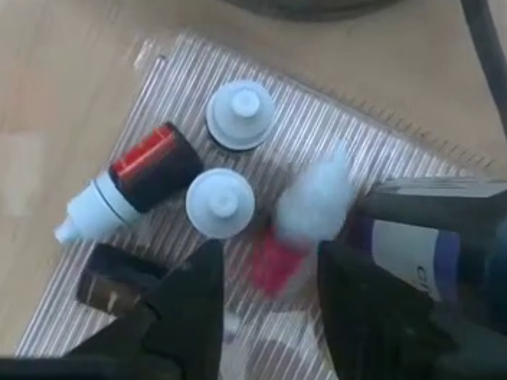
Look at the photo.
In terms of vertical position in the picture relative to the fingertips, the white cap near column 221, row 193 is further up.
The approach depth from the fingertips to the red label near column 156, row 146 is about 3.1 centimeters.
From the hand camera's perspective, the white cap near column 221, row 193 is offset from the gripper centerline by 1.5 centimeters up.
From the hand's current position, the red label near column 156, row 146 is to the left.
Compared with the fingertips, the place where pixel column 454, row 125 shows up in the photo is higher.
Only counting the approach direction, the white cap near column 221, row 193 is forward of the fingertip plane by 1.1 centimeters.
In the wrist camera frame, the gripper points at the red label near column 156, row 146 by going up.
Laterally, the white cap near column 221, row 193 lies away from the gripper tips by 0.9 centimeters to the left.
